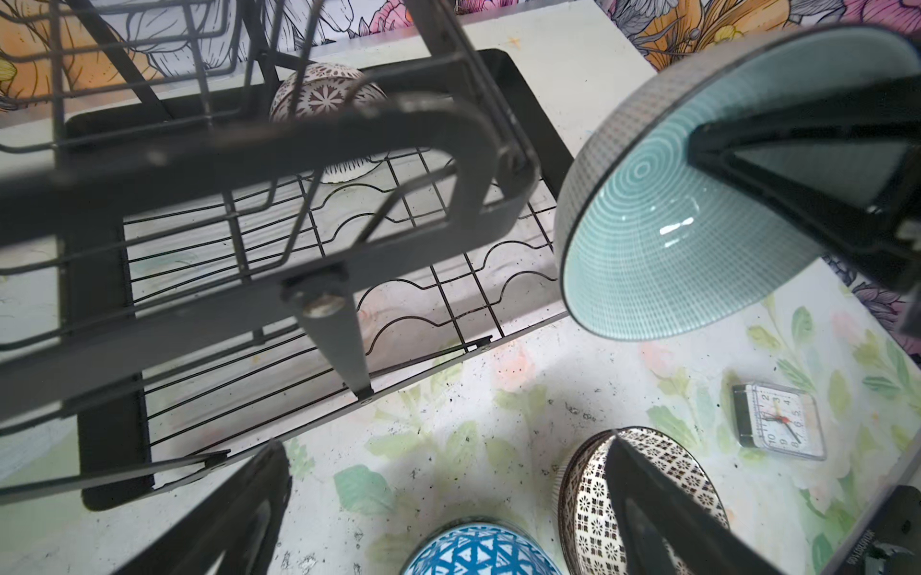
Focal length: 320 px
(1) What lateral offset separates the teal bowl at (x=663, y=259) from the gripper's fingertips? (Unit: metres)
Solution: 0.110 m to the right
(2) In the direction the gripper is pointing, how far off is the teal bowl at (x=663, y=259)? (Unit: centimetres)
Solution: 8.6 cm
